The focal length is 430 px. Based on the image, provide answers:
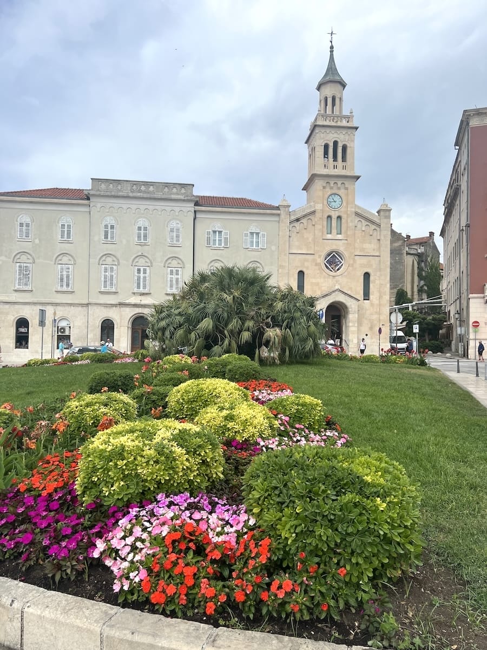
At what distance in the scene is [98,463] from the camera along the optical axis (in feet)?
11.6

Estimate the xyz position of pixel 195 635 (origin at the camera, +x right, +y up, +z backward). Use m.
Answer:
(-0.27, -1.72, -2.41)

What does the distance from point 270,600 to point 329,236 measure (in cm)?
4242

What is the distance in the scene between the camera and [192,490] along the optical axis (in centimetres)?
376

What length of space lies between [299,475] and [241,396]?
360 centimetres

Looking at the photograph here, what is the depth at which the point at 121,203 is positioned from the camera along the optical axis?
133 ft

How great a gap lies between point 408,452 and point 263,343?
11416 mm

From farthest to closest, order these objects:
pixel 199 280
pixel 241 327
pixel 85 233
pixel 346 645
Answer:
pixel 85 233 > pixel 199 280 > pixel 241 327 > pixel 346 645

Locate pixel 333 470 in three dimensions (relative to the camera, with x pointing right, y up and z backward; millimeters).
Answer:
(670, -1080, -3223)

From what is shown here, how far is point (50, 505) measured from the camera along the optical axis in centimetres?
354

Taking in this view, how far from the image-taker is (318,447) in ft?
12.7

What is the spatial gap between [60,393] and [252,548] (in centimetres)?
906

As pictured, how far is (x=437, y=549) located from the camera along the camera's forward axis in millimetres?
3439

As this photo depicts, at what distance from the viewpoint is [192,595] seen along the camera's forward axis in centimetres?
271

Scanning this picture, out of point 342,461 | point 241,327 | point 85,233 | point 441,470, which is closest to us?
point 342,461

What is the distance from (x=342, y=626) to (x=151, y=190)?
4193 centimetres

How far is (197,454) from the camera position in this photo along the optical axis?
3854 millimetres

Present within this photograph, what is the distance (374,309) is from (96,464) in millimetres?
41428

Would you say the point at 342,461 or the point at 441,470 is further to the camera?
the point at 441,470

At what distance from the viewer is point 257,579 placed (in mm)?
2711

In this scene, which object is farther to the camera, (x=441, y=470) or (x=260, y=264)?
(x=260, y=264)

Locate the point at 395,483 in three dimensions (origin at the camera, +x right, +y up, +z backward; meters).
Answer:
(1.12, -1.17, -3.20)
